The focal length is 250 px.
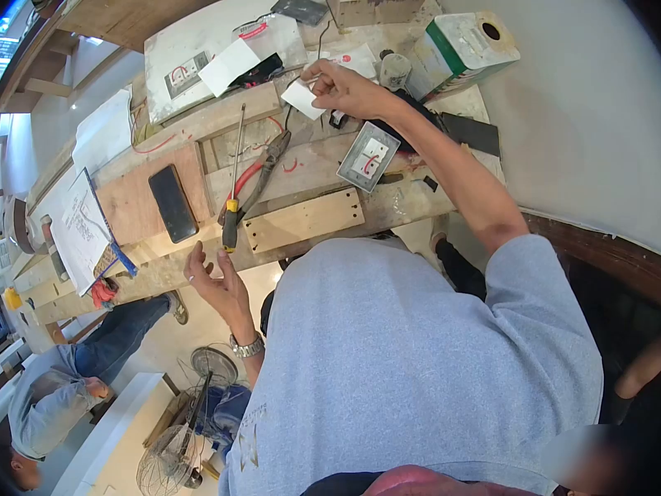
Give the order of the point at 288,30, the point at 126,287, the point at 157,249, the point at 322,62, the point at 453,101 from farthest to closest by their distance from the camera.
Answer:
1. the point at 126,287
2. the point at 157,249
3. the point at 453,101
4. the point at 288,30
5. the point at 322,62

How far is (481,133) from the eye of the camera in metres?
0.48

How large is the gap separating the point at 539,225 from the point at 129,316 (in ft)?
6.47

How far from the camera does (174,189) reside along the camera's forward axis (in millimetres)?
465

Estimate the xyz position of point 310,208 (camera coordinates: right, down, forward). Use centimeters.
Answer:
(-4.2, -8.3, 53.1)

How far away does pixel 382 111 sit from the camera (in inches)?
12.81

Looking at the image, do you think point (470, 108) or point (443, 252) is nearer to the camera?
point (470, 108)

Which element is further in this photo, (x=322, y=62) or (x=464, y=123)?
(x=464, y=123)

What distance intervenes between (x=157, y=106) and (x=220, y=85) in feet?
0.69

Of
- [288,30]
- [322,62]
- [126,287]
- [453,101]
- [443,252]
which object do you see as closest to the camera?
[322,62]

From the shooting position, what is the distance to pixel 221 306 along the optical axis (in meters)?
0.40

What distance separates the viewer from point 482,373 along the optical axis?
6.52 inches

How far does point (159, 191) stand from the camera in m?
0.46

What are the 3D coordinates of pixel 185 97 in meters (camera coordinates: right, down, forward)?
(-0.336, -0.352, 0.443)

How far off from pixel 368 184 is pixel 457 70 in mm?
279

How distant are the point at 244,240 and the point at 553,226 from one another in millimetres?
715

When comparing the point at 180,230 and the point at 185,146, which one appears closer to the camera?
the point at 185,146

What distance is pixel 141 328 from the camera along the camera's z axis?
1186 mm

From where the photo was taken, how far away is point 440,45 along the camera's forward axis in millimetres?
277

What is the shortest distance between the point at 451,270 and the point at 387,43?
1.30 meters

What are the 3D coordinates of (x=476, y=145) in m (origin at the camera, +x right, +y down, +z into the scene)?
(0.334, -0.231, 0.475)

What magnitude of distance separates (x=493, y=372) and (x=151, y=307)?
1.79m

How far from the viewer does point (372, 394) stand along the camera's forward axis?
0.19 meters
